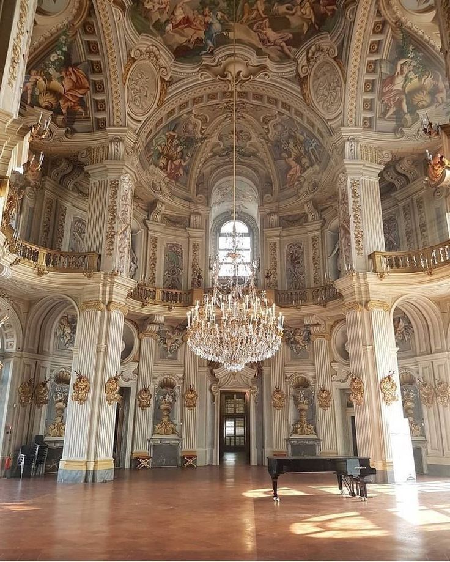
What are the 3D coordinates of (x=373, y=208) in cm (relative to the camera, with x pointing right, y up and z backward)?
(514, 251, -1523)

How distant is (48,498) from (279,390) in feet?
34.5

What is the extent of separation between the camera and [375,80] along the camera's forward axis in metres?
15.6

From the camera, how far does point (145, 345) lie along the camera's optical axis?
18.1 m

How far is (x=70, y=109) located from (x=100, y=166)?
7.59ft

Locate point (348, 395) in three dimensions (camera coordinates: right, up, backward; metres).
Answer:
(4.92, -4.57, -17.55)

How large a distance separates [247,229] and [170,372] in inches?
322

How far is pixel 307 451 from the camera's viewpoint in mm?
17234

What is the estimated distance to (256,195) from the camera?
858 inches

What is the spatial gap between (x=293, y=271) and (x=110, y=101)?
1012 centimetres

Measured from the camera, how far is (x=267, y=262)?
19.9 m

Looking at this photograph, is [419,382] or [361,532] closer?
[361,532]

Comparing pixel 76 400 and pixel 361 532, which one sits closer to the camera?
pixel 361 532

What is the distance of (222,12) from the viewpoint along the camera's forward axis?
50.8ft

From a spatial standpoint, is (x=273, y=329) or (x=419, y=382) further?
(x=419, y=382)

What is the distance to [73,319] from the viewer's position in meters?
16.5

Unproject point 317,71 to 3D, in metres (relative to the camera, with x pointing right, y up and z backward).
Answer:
(3.43, 7.79, -16.45)

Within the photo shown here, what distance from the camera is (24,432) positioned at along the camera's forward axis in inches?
574

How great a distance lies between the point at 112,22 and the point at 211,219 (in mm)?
9663

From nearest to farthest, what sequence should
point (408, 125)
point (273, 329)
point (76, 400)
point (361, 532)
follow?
point (361, 532) → point (273, 329) → point (76, 400) → point (408, 125)

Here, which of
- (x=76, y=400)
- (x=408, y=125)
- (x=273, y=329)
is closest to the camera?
(x=273, y=329)

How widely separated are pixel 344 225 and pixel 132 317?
8963 mm

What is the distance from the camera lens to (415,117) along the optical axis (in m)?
15.6
